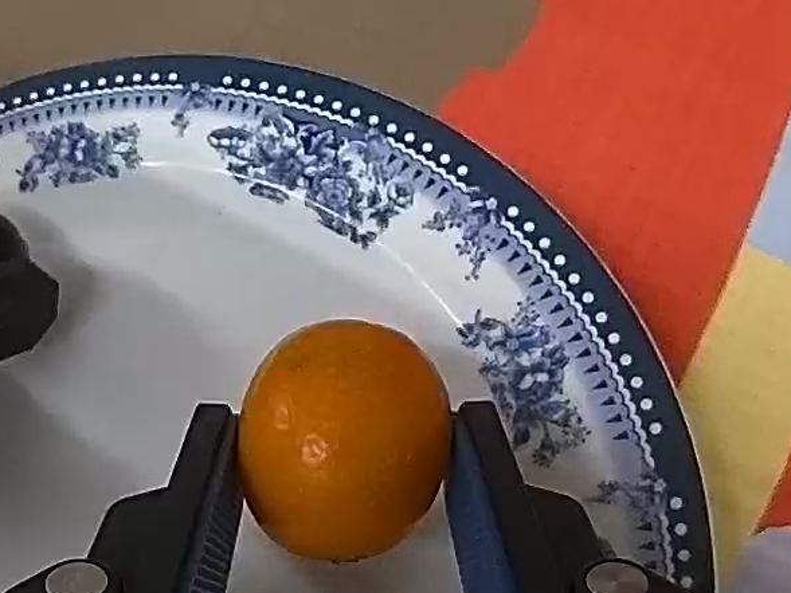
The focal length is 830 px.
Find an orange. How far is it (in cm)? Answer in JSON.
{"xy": [348, 409], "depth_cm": 10.1}
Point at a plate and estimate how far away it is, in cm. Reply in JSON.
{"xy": [207, 204], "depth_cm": 16.7}
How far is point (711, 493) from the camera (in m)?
0.129
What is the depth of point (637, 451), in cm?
12.3
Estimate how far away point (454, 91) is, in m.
0.184
